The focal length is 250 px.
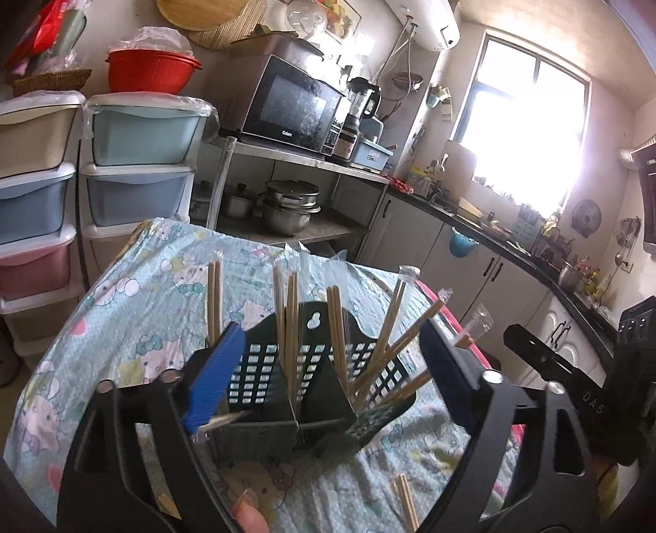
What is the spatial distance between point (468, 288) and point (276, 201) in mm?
1207

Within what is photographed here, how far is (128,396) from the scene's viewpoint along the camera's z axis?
0.181 feet

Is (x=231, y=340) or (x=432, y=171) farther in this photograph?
(x=432, y=171)

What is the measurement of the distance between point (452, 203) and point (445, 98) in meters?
0.903

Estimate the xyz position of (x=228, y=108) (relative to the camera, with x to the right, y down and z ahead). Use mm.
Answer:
(-296, -463, 621)

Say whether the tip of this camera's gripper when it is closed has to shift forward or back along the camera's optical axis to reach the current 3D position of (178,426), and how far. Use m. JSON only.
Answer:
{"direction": "back", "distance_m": 0.081}

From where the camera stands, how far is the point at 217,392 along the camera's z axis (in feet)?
0.262

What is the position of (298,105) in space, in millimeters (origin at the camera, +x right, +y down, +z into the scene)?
(-95, -514, 717)

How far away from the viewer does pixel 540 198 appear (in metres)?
1.436

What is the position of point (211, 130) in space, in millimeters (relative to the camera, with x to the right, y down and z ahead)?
(-325, -367, 589)

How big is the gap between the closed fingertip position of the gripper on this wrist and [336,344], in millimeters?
85

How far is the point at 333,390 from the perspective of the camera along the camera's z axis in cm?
20.9

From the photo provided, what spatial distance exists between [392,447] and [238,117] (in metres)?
0.808

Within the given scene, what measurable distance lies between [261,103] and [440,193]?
153.4cm

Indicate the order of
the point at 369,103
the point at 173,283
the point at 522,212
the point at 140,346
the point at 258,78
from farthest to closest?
the point at 522,212, the point at 369,103, the point at 258,78, the point at 173,283, the point at 140,346

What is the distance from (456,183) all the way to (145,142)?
1970mm

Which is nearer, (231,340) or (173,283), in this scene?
(231,340)

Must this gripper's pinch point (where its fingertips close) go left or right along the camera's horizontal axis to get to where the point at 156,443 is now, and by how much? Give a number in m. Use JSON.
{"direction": "left", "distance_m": 0.044}

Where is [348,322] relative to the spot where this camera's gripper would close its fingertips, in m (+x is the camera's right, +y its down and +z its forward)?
(0.019, 0.018, 0.087)

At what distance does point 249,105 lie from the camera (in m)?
0.583

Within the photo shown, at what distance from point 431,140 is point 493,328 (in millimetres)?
1519

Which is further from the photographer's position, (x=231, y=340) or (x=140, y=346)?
(x=140, y=346)

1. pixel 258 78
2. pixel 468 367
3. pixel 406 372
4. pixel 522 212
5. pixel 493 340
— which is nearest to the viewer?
pixel 468 367

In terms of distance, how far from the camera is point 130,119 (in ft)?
1.200

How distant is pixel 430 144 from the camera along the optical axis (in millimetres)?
1806

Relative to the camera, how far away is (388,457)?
0.229 m

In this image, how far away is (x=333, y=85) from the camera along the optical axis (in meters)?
1.196
